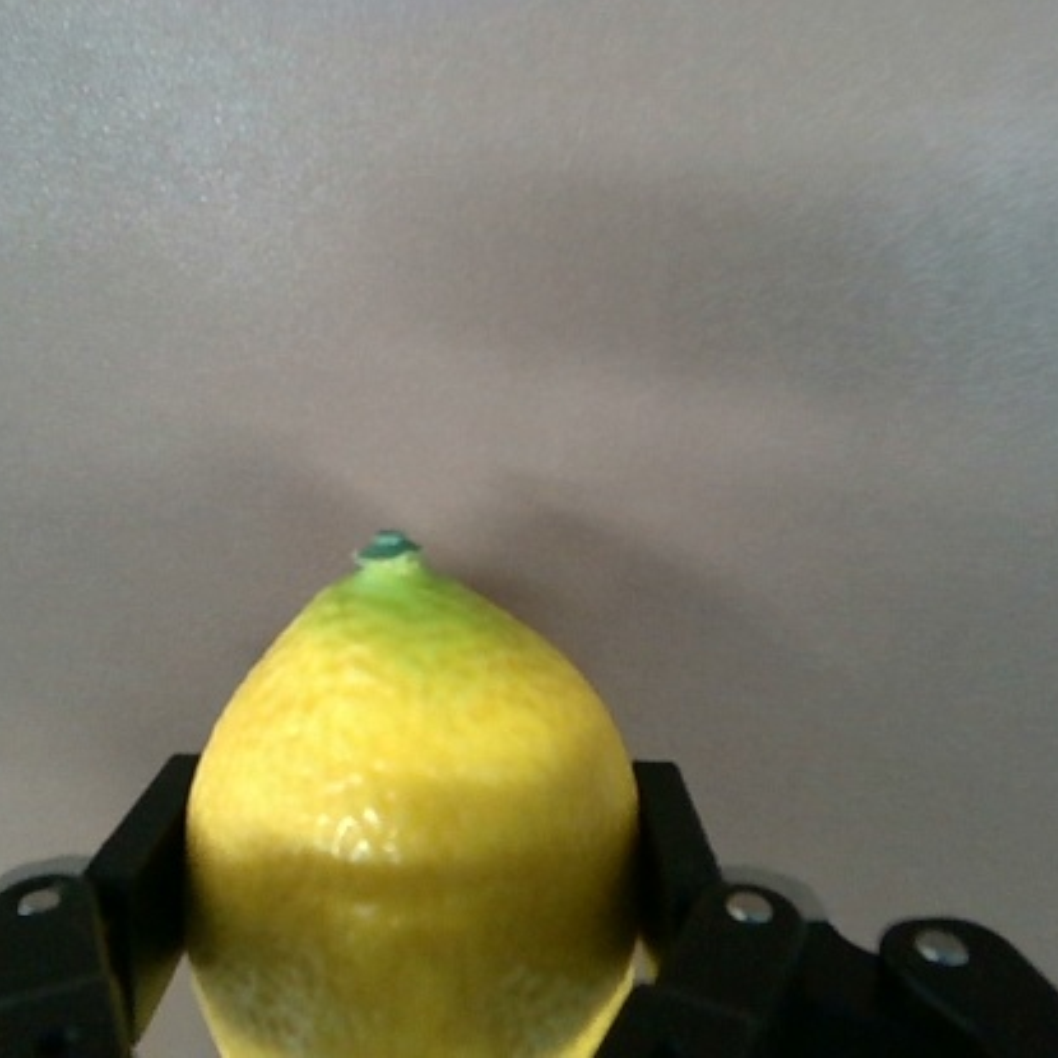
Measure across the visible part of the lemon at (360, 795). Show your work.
True span ≈ 5.8 cm
Edge pixels: (192, 795), (633, 795)
Span in pixels = 633 − 192 = 441 px
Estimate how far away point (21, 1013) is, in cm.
8.6
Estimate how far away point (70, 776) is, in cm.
20.0
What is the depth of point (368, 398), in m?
0.177
